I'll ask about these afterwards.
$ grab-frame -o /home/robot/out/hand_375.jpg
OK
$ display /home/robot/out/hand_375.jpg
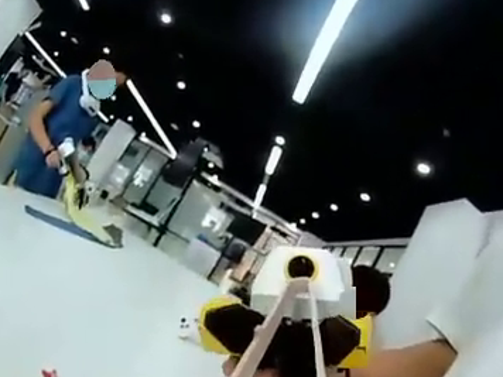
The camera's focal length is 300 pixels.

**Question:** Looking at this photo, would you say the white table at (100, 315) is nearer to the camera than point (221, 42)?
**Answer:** Yes.

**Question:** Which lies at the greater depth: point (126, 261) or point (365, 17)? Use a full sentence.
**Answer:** When point (126, 261) and point (365, 17) are compared by camera distance, the farther is point (365, 17).

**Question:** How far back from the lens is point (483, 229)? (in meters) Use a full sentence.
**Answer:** Measured from the camera, point (483, 229) is 2.11 m away.

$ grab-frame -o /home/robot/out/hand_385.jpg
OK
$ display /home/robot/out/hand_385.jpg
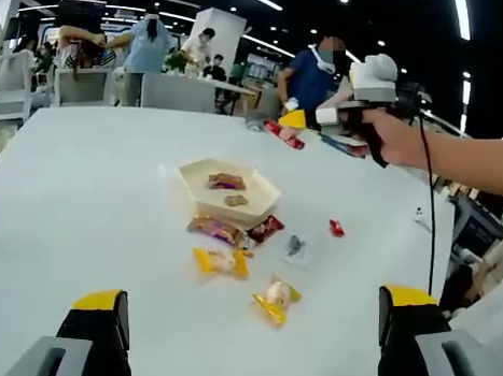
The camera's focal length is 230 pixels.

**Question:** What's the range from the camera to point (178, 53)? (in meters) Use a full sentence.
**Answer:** The range from the camera to point (178, 53) is 2.67 m.

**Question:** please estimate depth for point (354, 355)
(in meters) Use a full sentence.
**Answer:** The camera is separated from point (354, 355) by 0.21 m.

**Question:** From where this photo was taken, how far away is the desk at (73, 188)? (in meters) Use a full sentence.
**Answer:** The range from the camera to the desk at (73, 188) is 0.33 m.

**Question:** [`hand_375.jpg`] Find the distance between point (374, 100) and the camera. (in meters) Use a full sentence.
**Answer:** The estimated depth of point (374, 100) from the camera is 2.66 m.

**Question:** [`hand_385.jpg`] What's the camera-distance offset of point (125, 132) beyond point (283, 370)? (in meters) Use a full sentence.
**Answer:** Subtracting the depth of point (283, 370) from that of point (125, 132) gives 0.42 m.

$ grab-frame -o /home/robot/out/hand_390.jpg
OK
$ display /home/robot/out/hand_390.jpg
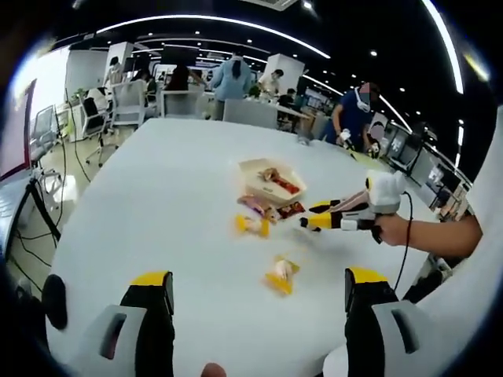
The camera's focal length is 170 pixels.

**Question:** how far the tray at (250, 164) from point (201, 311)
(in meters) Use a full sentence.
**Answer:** The vector from the tray at (250, 164) to point (201, 311) has a length of 0.43 m.

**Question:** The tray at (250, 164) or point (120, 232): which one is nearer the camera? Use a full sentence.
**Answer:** Looking at the tray at (250, 164) and point (120, 232), what sits nearer the lens is point (120, 232).

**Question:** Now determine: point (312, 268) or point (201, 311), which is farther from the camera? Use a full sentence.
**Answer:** Between point (312, 268) and point (201, 311), the more distant from the lens is point (312, 268).

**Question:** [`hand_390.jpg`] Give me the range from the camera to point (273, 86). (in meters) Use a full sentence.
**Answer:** From where the picture was taken, point (273, 86) is about 3.44 m away.

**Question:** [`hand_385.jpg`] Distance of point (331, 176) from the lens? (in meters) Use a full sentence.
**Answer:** In camera coordinates, point (331, 176) has a depth of 0.79 m.

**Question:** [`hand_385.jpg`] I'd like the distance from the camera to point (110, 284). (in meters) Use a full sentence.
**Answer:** The depth of point (110, 284) is 0.22 m.

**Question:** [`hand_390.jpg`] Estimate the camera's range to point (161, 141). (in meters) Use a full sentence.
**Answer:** As far as I can tell, point (161, 141) is 0.58 m from the camera.

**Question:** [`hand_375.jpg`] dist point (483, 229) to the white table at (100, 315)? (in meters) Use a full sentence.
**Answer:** In the real scene, point (483, 229) and the white table at (100, 315) are separated by 2.89 m, point to point.

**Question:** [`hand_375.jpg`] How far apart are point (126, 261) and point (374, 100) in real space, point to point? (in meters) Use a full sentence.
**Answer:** Between point (126, 261) and point (374, 100), the distance is 2.52 m.

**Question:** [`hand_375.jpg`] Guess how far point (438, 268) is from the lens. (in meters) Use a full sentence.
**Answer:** The range from the camera to point (438, 268) is 2.32 m.

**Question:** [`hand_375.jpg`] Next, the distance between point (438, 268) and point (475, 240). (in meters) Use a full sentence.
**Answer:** In the real scene, point (438, 268) and point (475, 240) are separated by 0.46 m, point to point.

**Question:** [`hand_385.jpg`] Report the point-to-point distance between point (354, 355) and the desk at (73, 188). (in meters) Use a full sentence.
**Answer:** In the real scene, point (354, 355) and the desk at (73, 188) are separated by 0.52 m, point to point.

